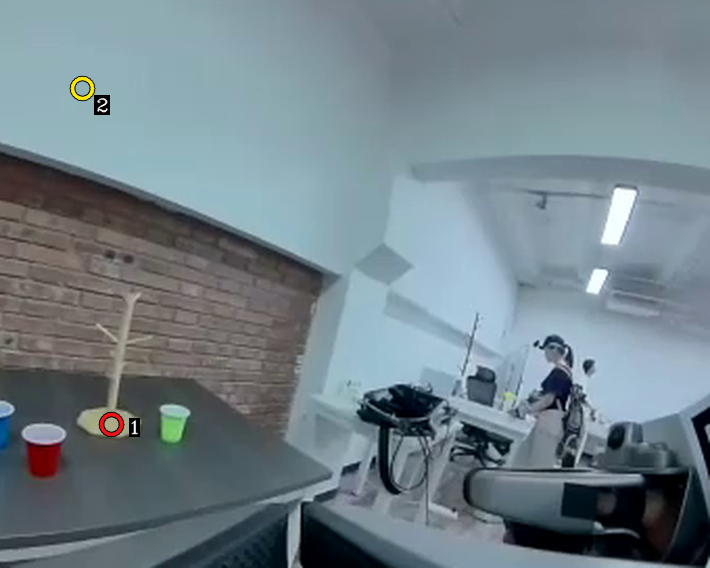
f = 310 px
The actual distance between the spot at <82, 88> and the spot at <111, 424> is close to 1034 mm.
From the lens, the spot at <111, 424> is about 577 mm away.
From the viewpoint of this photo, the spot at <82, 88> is 727 mm away.
